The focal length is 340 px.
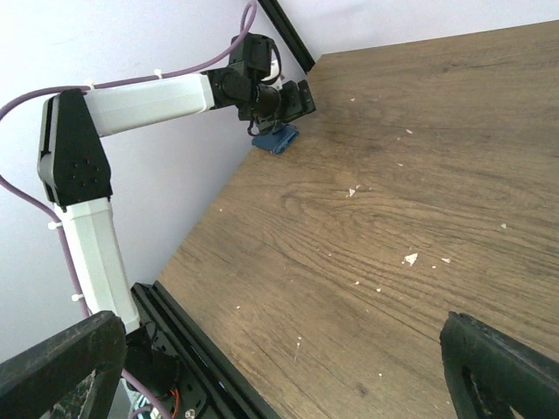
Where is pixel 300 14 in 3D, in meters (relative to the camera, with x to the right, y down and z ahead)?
(0.055, -0.478, 0.829)

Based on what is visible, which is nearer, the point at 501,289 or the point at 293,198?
the point at 501,289

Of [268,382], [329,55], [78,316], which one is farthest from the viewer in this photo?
[329,55]

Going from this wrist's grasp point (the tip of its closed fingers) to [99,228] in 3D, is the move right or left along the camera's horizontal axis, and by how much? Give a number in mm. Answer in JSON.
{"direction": "left", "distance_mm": 223}

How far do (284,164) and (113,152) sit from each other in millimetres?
356

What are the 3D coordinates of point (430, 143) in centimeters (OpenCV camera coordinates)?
(23.6, -10.2, 52.5)

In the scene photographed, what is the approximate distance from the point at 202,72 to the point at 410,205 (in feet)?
1.175

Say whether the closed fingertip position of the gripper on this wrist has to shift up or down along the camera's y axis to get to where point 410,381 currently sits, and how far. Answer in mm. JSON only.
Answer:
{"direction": "down", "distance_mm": 151}

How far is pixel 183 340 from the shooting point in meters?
0.600

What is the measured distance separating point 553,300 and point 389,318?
162mm

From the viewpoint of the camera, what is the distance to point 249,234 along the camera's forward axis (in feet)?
2.153

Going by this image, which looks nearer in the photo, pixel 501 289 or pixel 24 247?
pixel 501 289

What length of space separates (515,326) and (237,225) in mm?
488

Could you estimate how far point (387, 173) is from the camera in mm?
542

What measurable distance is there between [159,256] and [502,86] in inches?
29.94

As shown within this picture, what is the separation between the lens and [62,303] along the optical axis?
714mm

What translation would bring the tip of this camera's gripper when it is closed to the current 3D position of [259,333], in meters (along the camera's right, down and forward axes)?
(-0.028, 0.153, 0.416)

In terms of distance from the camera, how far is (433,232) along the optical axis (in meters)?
0.441

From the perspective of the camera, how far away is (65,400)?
3.09 inches

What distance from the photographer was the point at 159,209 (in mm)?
796

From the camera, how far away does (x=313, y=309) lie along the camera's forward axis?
1.584 feet

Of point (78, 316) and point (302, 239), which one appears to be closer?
point (302, 239)

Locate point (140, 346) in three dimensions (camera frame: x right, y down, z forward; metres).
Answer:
(-0.195, 0.194, 0.480)

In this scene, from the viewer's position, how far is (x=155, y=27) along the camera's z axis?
0.698 metres

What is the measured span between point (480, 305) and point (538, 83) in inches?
13.27

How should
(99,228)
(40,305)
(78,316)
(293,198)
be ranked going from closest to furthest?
(99,228) < (293,198) < (40,305) < (78,316)

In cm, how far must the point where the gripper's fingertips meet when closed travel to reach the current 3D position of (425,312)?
35.3
